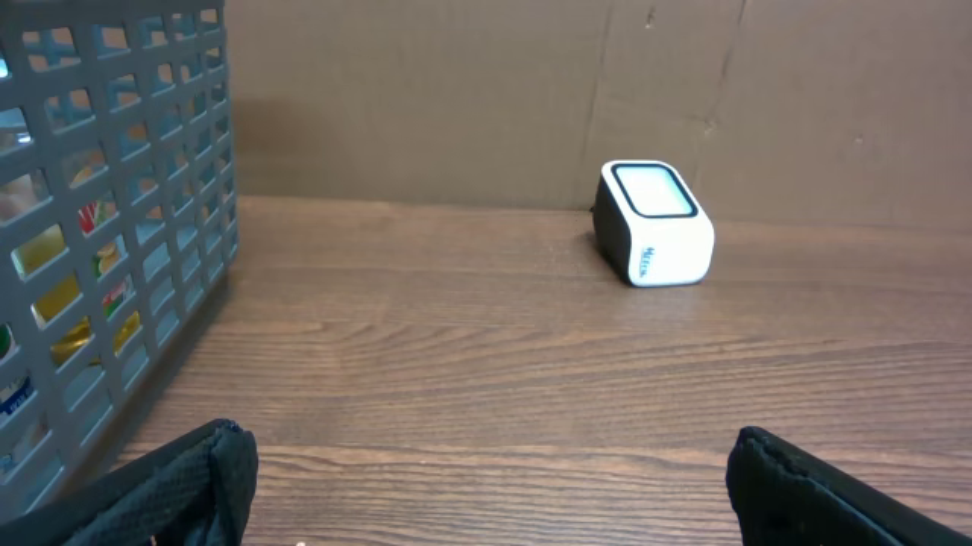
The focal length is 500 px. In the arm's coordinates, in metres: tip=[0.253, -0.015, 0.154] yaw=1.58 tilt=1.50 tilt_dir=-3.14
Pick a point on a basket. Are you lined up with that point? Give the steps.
Basket: at (116, 135)
Spot straight below the gripper: below the picture
Gap right in the picture ≈ -0.168 m
Gap up in the picture ≈ 0.156 m
Picture right, in the arm's axes = (cos(yaw), sin(yaw)) = (cos(1.58), sin(1.58)) = (-0.009, 1.000)
Picture up, in the arm's axes = (-sin(yaw), cos(yaw)) = (-1.000, -0.009)
Move = gap right × picture right + gap up × picture up = -0.168 × (-0.009, 1.000) + 0.156 × (-1.000, -0.009) = (-0.154, -0.169) m
Target = tip + move = (0.253, -0.015) + (-0.154, -0.169) = (0.099, -0.184) m
Length of the move = √((-0.154)² + (-0.169)²) = 0.229 m
Lined up (within 0.02 m)? 0.229 ≥ 0.02, so no
